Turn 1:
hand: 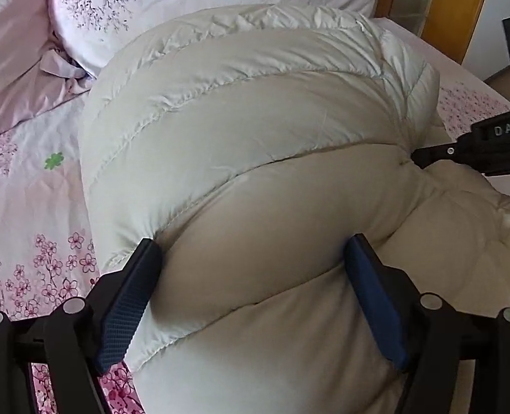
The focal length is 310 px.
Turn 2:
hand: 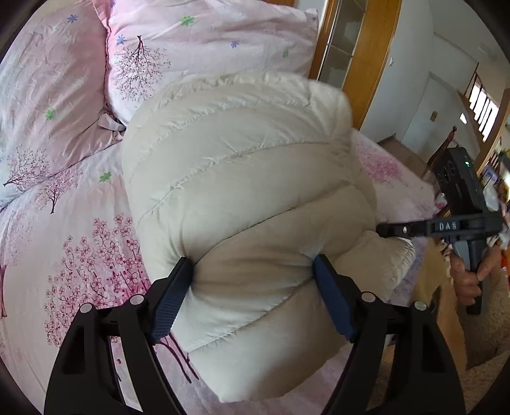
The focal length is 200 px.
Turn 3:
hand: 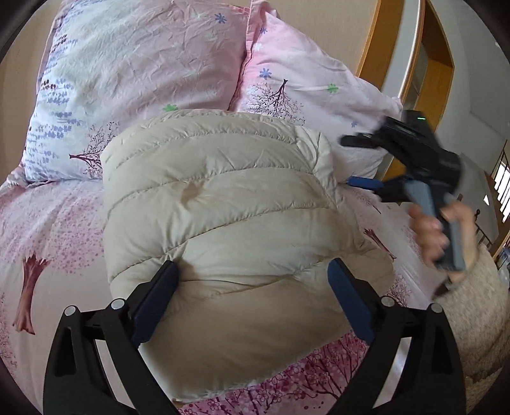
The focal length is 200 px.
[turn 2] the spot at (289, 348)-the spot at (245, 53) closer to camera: the spot at (289, 348)
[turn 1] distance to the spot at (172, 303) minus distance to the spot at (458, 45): -123.6 centimetres
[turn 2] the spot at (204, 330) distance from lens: 9.2 centimetres
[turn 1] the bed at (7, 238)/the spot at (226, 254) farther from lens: the bed at (7, 238)
